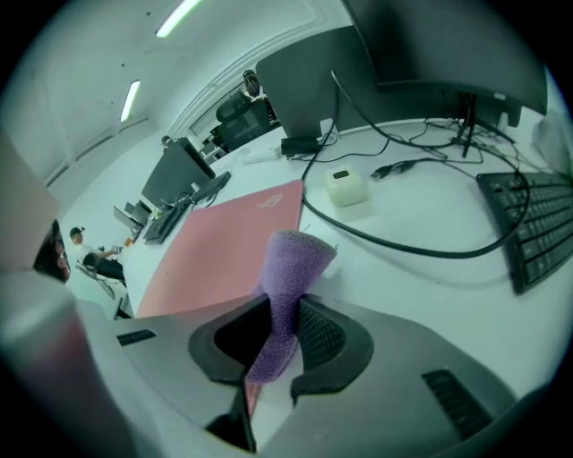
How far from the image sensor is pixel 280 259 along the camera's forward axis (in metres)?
0.101

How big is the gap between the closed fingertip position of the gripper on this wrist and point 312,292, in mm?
42

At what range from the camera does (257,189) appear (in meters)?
0.318

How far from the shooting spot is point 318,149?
0.966 ft

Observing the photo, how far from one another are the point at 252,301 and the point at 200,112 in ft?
15.018

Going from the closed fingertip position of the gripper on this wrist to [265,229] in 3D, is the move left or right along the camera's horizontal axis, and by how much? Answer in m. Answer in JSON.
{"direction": "left", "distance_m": 0.022}

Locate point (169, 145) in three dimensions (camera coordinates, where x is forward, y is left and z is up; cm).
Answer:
(40.5, 46.9, 33.5)

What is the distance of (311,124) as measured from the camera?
11.73 inches

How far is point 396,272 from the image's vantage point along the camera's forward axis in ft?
0.329

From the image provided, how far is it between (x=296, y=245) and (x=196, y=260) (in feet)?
0.807

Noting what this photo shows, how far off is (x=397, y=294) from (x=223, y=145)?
345.1 cm

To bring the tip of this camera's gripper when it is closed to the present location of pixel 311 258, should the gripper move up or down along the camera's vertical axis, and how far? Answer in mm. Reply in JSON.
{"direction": "up", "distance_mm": 29}

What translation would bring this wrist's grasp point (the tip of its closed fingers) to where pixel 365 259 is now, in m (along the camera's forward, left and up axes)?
(0.015, -0.088, 0.020)

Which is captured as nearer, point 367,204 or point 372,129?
point 367,204

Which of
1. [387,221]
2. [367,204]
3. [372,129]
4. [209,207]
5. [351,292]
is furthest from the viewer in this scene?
[209,207]

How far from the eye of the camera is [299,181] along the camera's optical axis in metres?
0.246

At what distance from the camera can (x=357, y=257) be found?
4.98 inches

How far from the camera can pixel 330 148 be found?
28.8cm

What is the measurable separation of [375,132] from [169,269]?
2.040ft

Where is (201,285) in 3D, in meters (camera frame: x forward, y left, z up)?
(0.196, 0.138, -0.099)

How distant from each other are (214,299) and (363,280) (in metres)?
0.193

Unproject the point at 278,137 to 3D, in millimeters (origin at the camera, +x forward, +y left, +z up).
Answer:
(592, 26, 440)

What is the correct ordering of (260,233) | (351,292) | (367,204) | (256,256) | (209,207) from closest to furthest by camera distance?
1. (351,292)
2. (367,204)
3. (256,256)
4. (260,233)
5. (209,207)

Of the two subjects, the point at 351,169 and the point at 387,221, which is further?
the point at 351,169

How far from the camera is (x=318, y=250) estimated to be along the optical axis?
0.326ft

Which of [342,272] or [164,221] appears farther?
[164,221]

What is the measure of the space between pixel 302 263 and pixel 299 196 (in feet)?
0.480
